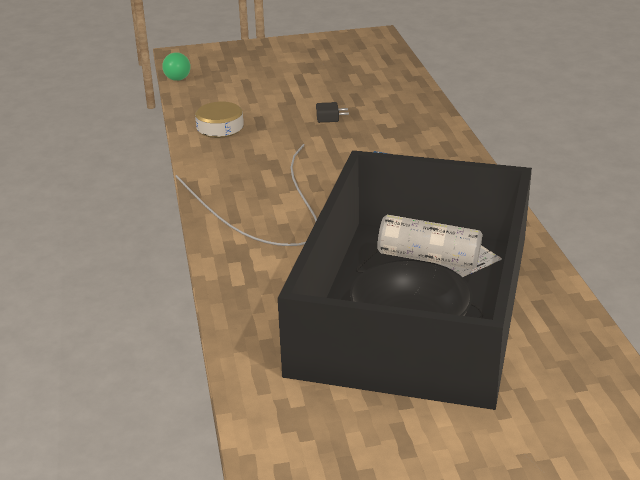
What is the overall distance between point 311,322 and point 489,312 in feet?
0.92

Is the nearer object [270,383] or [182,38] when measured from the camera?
[270,383]

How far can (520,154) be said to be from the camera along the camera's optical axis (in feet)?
9.92

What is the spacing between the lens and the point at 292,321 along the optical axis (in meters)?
1.19

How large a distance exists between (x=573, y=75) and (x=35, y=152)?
1816mm

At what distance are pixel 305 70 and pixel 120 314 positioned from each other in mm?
764

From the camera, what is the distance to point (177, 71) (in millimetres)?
1988

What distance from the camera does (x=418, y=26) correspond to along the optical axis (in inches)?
155.08

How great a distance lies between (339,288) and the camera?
139.6 cm

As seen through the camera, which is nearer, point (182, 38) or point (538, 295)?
point (538, 295)

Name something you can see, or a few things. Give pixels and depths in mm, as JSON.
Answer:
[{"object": "plug", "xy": [329, 112], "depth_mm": 1830}, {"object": "ball", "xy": [176, 66], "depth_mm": 1984}]

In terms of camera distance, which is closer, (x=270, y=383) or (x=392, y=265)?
(x=270, y=383)

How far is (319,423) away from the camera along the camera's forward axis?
3.850 ft

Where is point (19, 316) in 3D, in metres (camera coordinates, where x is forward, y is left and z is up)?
(2.400, 0.710, -0.181)

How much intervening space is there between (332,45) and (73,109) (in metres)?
1.48

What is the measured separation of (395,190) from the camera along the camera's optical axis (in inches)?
58.72

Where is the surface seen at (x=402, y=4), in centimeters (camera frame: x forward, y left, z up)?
(415.5, -33.8, 96.4)

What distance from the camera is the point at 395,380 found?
1.20 metres
